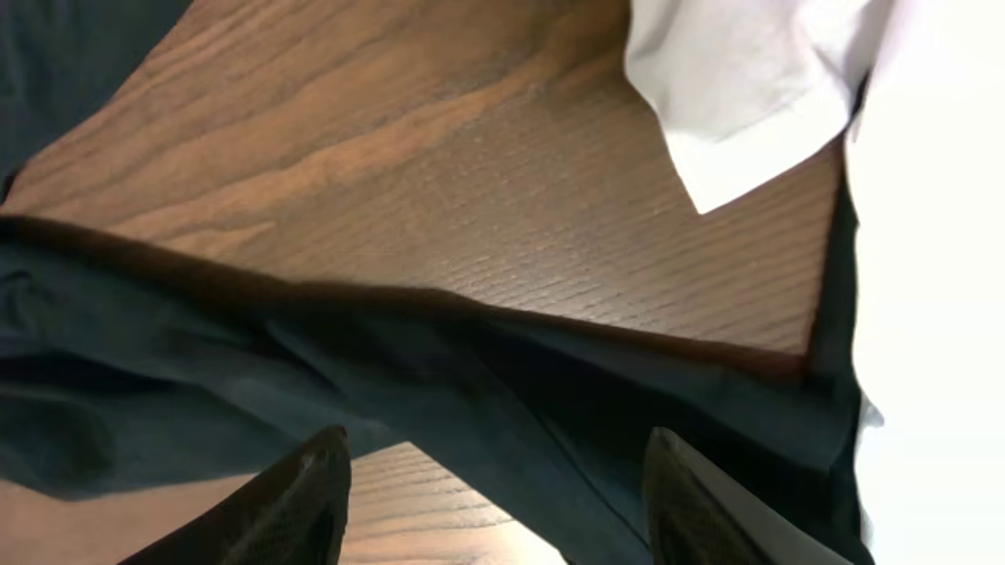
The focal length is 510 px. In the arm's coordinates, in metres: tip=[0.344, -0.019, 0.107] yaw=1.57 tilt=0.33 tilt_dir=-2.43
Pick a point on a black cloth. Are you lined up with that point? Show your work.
Black cloth: pixel (79, 44)
Where the gripper would land: (562, 314)
Error right in the picture ≈ -0.223 m
Error up in the picture ≈ 0.116 m
Picture right, in the arm's axes = (cos(yaw), sin(yaw)) = (cos(1.57), sin(1.57)) = (0.001, 1.000)
Picture up, in the arm's axes = (-sin(yaw), cos(yaw)) = (-1.000, 0.001)
Move = error right × picture right + error up × picture up = -0.223 × (0.001, 1.000) + 0.116 × (-1.000, 0.001) = (-0.116, -0.223) m
Target = tip + move = (0.344, -0.019) + (-0.116, -0.223) = (0.228, -0.242) m
Distance to move = √((-0.116)² + (-0.223)²) = 0.251 m
Lined up (within 0.02 m)? 0.251 ≥ 0.02, so no
